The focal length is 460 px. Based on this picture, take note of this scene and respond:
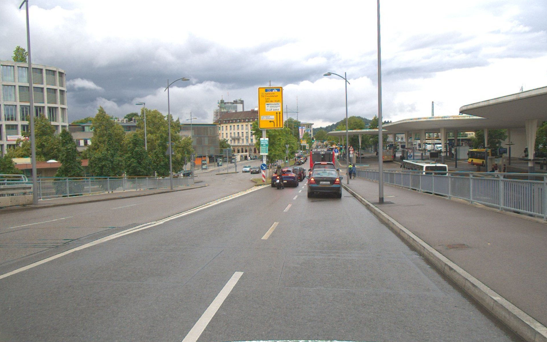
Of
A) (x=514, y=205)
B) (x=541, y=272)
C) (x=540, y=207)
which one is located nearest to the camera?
(x=541, y=272)

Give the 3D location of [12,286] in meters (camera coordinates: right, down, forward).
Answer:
(-3.24, 1.36, 5.79)

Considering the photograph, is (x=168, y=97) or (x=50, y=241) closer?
(x=50, y=241)

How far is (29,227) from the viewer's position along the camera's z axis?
1156 centimetres

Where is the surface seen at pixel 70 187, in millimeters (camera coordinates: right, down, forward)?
(-10922, 827, 25056)

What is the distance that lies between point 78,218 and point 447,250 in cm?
1072

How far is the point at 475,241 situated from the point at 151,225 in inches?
290

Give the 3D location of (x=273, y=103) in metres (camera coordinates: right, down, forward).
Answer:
(-0.04, -5.92, 43.03)

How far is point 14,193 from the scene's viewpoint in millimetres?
17160

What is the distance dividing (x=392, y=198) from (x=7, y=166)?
56.1 ft

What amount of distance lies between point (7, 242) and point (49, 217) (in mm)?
6003

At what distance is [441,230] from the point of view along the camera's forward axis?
32.0ft

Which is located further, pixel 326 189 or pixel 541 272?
pixel 326 189

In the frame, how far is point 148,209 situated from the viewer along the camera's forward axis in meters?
16.6

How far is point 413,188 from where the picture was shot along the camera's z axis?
24.9m

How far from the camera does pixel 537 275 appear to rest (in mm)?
5689

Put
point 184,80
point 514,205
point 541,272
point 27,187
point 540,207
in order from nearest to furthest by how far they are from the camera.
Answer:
point 541,272, point 540,207, point 514,205, point 27,187, point 184,80

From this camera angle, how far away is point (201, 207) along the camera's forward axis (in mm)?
17278

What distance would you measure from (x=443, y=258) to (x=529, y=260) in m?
1.17

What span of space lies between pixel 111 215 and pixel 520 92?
1976 cm

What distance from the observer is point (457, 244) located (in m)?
8.19

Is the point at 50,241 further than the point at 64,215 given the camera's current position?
No

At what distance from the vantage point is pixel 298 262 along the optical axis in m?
7.47
